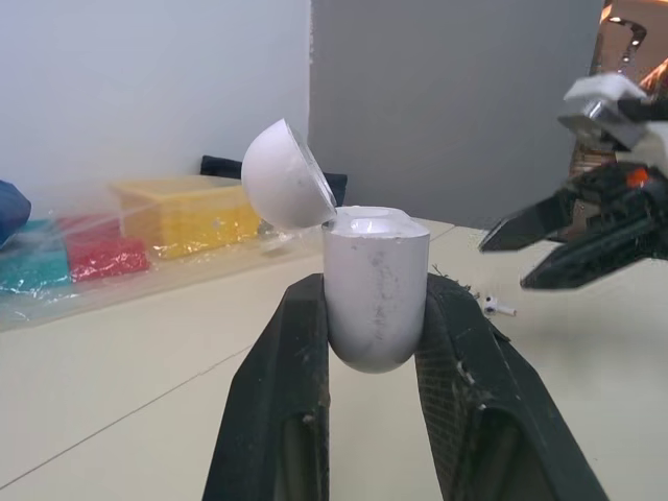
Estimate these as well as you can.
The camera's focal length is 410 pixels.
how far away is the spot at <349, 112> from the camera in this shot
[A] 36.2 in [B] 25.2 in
[A]
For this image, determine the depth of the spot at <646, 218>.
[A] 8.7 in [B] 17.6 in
[A]
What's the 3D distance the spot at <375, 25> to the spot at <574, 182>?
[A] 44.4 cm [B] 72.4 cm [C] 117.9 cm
[B]
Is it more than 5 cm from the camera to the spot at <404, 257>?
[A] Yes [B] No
[A]
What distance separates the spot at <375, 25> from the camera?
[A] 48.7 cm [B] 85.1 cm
[B]
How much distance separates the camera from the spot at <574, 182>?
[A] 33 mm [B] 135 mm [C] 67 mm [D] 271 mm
[D]
